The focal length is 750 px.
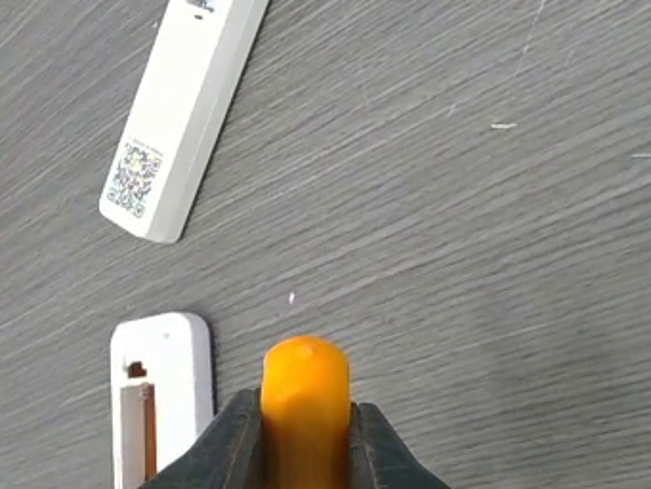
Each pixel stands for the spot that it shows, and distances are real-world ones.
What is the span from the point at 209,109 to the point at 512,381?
0.16 meters

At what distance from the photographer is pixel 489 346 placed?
22.6 centimetres

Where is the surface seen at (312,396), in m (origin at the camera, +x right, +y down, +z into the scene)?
(-0.002, 0.025, 0.123)

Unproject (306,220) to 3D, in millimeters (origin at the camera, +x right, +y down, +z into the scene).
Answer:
(-7, -8, 276)

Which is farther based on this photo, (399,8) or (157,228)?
(157,228)

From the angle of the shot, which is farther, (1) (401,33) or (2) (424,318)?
(1) (401,33)

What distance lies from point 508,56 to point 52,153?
241 millimetres

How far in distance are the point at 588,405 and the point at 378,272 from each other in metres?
0.08

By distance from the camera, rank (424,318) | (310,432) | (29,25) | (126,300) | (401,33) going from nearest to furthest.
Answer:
(310,432), (424,318), (401,33), (126,300), (29,25)

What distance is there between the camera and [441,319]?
0.775 feet

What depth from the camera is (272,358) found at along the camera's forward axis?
0.13m

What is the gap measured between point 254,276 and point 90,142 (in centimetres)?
12.9

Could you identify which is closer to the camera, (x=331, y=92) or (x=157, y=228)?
(x=331, y=92)

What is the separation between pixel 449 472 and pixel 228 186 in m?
0.14

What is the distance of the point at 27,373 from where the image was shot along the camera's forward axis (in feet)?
1.20

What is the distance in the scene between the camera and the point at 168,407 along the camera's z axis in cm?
27.8

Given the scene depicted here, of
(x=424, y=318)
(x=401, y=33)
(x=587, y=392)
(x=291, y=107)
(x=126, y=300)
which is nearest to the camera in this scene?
(x=587, y=392)

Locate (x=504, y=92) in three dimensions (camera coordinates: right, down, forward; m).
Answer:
(0.055, -0.046, 0.237)

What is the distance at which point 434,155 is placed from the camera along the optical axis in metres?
0.25

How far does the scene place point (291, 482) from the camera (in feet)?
0.43

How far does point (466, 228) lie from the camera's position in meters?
0.24

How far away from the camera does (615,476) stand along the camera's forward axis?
19.7 centimetres

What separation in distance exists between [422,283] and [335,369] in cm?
12.1
